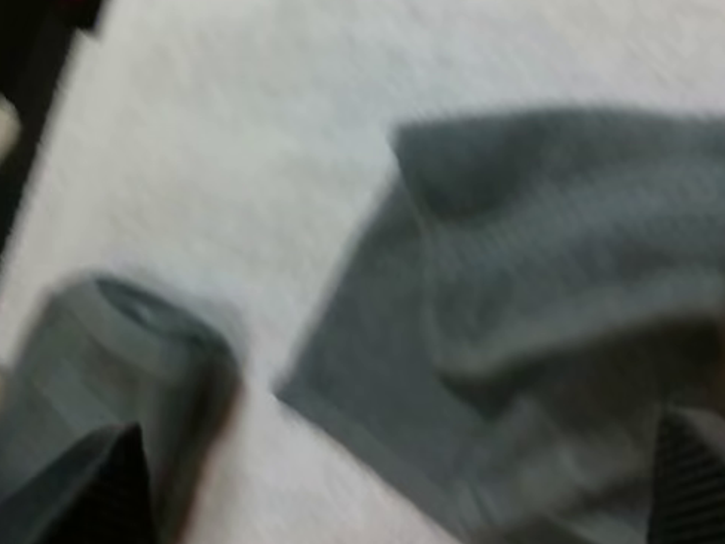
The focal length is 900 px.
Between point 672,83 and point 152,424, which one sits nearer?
point 672,83

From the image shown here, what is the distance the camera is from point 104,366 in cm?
42.4

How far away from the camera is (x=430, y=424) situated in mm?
368

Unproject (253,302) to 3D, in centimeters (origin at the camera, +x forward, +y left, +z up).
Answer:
(44.3, 5.4, -1.5)

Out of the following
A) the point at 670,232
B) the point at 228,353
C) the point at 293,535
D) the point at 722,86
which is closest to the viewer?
the point at 670,232

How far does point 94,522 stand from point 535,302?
10.07 inches

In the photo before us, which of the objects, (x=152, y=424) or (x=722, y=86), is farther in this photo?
(x=152, y=424)

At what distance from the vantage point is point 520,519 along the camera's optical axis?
0.335m

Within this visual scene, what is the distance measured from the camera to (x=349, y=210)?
0.422 meters

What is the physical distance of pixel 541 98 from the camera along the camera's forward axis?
14.87 inches

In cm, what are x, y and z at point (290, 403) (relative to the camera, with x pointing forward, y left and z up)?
(41.3, 3.3, -6.0)

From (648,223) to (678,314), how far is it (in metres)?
0.033

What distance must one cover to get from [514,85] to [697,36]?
7.5 cm

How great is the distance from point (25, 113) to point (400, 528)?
84.1 centimetres

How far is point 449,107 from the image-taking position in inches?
15.93

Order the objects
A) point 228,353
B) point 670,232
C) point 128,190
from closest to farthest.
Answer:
1. point 670,232
2. point 228,353
3. point 128,190

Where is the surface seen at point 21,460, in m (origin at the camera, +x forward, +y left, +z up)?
(0.448, 0.169, -0.093)

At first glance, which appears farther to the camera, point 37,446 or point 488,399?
point 37,446

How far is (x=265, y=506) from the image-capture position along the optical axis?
40.8cm

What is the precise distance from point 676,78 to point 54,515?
0.316 meters

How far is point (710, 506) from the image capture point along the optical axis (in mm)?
96

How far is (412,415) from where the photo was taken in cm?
37.4

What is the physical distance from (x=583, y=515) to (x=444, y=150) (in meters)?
0.154
